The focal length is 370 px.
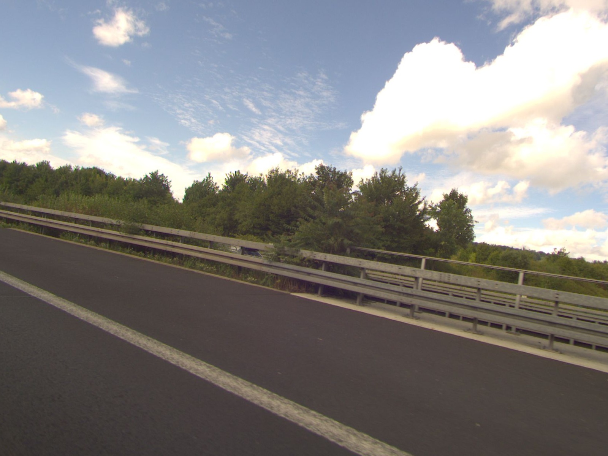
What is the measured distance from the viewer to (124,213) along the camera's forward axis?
1455 cm

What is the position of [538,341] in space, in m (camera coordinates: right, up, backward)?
(4.66, -2.17, -7.14)

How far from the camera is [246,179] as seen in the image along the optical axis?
58903 millimetres

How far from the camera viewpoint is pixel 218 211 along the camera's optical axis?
41.9m

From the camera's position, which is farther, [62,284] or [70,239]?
[70,239]

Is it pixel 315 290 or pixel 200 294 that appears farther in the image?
pixel 315 290

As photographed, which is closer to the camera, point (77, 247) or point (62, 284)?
point (62, 284)

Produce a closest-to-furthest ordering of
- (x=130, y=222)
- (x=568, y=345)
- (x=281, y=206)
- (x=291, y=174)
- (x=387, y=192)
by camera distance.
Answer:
(x=568, y=345), (x=130, y=222), (x=387, y=192), (x=281, y=206), (x=291, y=174)

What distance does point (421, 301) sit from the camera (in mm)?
7593

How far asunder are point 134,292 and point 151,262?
5345 mm

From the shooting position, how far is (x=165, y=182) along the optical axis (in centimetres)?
5771

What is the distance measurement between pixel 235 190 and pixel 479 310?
4419 centimetres

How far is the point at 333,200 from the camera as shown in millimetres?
9975

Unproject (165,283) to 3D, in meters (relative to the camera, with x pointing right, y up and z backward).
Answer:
(-3.15, -1.22, -8.75)

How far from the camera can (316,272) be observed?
924 centimetres

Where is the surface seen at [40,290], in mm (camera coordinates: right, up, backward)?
(-4365, -1010, -6486)

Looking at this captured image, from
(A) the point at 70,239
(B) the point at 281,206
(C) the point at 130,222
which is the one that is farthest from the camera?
(B) the point at 281,206

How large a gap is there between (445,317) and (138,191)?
5371 centimetres

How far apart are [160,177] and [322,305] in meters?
54.5

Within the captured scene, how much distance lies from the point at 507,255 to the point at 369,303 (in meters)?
74.6

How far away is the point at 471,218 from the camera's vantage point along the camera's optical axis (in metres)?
36.5

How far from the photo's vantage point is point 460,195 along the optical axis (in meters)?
44.6

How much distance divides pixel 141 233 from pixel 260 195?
26.9 meters
